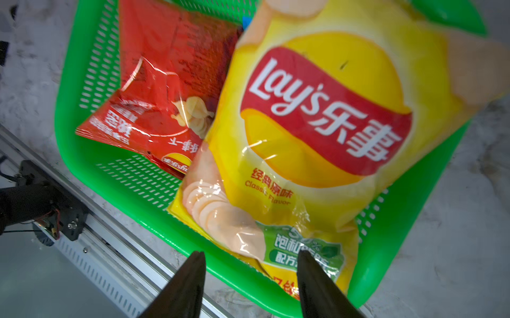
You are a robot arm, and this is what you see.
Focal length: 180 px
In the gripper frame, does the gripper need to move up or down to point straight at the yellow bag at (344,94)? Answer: Up
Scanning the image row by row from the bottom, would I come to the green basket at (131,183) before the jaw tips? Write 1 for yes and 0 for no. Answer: 0
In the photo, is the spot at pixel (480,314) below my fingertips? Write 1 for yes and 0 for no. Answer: 1
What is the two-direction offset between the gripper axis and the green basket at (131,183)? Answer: Left: 14.6 centimeters / down: 3.5 centimeters
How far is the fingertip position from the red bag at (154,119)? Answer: Roughly 18.3 centimeters
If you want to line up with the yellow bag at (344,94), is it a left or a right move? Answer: Right
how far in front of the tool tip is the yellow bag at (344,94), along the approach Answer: Roughly 2.7 centimeters
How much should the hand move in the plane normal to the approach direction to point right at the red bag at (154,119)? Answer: Left: 11.3 centimeters / up: 3.2 centimeters
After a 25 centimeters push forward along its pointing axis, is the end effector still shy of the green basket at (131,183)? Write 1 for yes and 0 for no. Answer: 0
